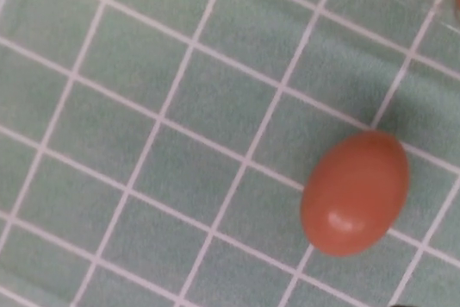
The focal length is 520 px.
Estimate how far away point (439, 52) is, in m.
0.24
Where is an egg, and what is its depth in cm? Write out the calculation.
Position in the image: (355, 193)
Endpoints: (315, 246), (396, 139)
Size in the image = sqrt((396 - 315)^2 + (246 - 139)^2) = 134 px
Actual size: about 5.7 cm
Depth = focal length * actual size / size in the image = 520 * 5.7 / 134 = 22.1 cm
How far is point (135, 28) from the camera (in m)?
0.26
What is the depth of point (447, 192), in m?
0.25
